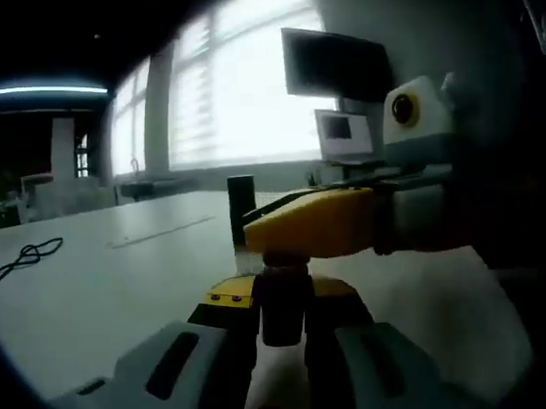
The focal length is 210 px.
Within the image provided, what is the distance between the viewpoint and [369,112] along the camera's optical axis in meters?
0.993

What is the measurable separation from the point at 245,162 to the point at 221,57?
3.412ft

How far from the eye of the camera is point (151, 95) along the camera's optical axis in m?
2.114

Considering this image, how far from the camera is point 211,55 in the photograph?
153.5 cm

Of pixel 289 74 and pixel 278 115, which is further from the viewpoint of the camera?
pixel 278 115

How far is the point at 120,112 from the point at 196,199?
339.7cm

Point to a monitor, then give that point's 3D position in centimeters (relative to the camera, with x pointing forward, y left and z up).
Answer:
(334, 62), at (78.0, -29.7, 66.9)

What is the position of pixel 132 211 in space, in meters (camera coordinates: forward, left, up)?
(0.727, 0.591, -0.042)

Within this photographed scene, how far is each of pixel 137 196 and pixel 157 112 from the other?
1081 mm

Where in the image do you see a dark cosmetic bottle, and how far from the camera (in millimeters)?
(283, 313), 96 millimeters

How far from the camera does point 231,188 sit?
22.3 cm

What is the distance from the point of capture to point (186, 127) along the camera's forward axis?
183.0cm

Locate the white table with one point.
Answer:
(91, 291)

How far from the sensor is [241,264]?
244mm

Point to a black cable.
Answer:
(22, 255)

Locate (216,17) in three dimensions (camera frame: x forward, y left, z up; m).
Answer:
(1.417, 0.598, 1.941)

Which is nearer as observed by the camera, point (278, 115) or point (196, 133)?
point (278, 115)

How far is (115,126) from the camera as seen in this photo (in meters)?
2.857

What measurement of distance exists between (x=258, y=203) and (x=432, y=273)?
59.4 cm

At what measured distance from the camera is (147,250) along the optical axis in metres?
0.340

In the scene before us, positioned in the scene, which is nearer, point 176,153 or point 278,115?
point 278,115
